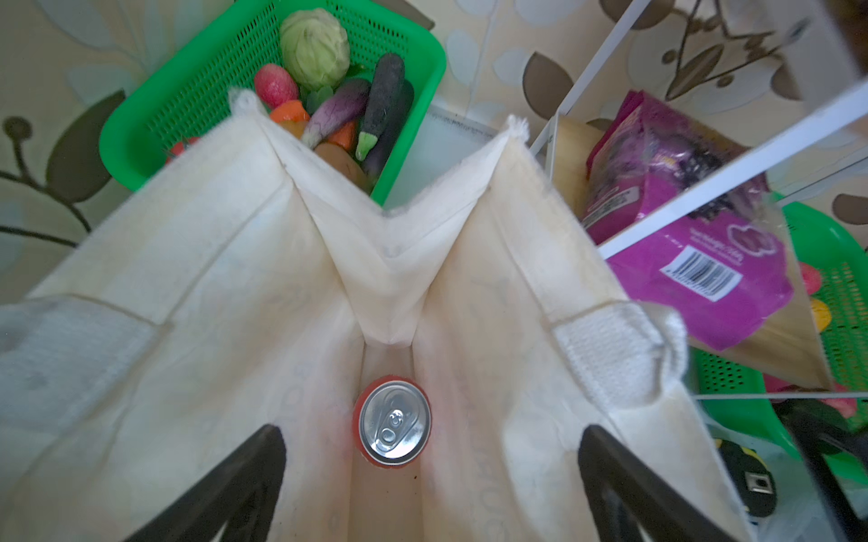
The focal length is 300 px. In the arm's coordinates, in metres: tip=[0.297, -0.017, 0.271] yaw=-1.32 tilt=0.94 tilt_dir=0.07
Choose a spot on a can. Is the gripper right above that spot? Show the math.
Can: at (393, 409)
Spot straight below the gripper: (382, 436)
Gap right in the image: about 0.007 m
Gap up in the image: about 0.017 m
Image right, in the arm's axes = (cos(yaw), sin(yaw)) = (cos(-1.32), sin(-1.32)) = (0.248, -0.969)
Image up, in the arm's axes = (-sin(yaw), cos(yaw)) = (0.969, 0.248)
Move = gap right * image right + gap up * image up = 0.007 * (0.248, -0.969) + 0.017 * (0.969, 0.248) = (0.018, -0.003) m
Goal = tip + move = (0.297, -0.017) + (0.018, -0.003) = (0.315, -0.020) m
Distance to move = sqrt(0.018^2 + (-0.003)^2) = 0.018 m
Lined up (within 0.02 m)? 0.018 < 0.02, so yes
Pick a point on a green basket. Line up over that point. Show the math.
Green basket: at (179, 104)
Spot straight below the gripper: (382, 436)
Gap right in the image: about -0.239 m
Gap up in the image: about 0.304 m
Image right, in the arm's axes = (cos(yaw), sin(yaw)) = (cos(-1.32), sin(-1.32)) = (0.248, -0.969)
Image up, in the arm's axes = (-sin(yaw), cos(yaw)) = (0.969, 0.248)
Move = gap right * image right + gap up * image up = -0.239 * (0.248, -0.969) + 0.304 * (0.969, 0.248) = (0.235, 0.307) m
Goal = tip + move = (0.297, -0.017) + (0.235, 0.307) = (0.532, 0.290) m
Distance to move = sqrt(0.235^2 + 0.307^2) = 0.387 m
Lined up before moving (within 0.02 m)? 0.387 >= 0.02, so no
